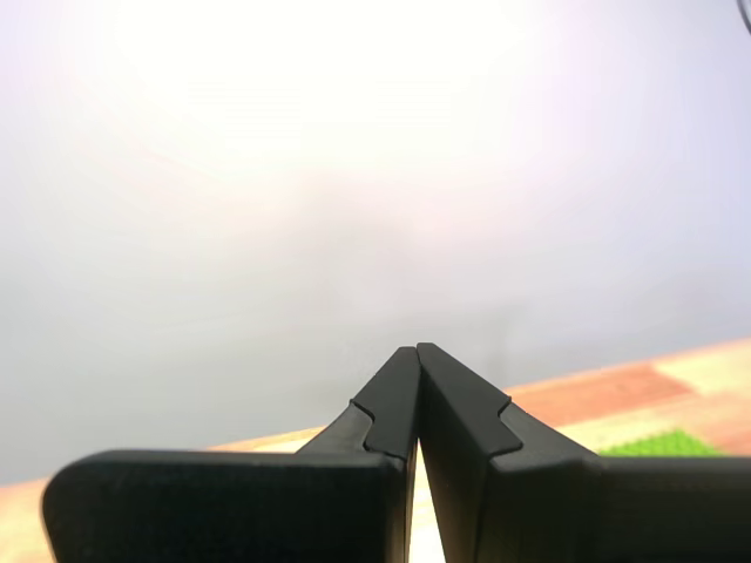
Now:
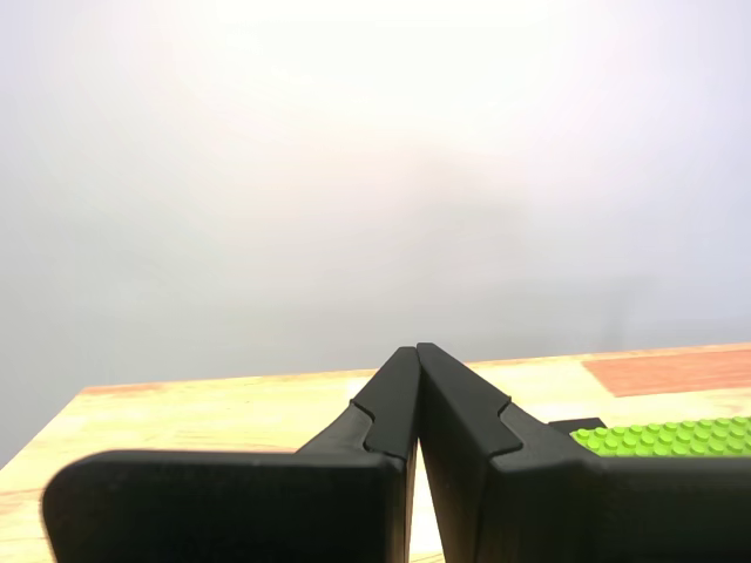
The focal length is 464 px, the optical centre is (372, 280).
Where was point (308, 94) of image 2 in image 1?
[177, 136]
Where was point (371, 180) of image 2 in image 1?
[251, 224]
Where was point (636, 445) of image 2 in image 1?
hidden
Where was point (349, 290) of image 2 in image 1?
[234, 339]
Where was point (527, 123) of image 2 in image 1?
[403, 165]
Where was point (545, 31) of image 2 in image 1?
[413, 79]
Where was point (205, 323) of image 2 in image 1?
[67, 391]
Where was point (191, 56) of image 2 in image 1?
[34, 93]
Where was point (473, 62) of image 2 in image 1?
[348, 107]
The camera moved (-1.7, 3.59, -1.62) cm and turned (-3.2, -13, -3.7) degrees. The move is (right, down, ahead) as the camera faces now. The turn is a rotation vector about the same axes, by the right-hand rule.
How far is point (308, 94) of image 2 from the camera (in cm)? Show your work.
In image 1: (177, 136)
Lens distortion: small
Without the rotation = (177, 136) rotated by (3.2, 13, 3.7) degrees = (299, 109)
Parallax in y = 109 - 94 = 15 px
Pixels from centre = 109 - 280 = -171 px
Depth = (focal length * move down - pixels from centre * move ahead) / parallax = (464 * 3.59 - (-171) * (-1.62)) / 15 = (1665.76 - 277.02) / 15 = 1388.74 / 15 = 92.6 cm
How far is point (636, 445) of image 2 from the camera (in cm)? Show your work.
In image 1: hidden, so can't triangulate
Depth ~ 38.8 cm
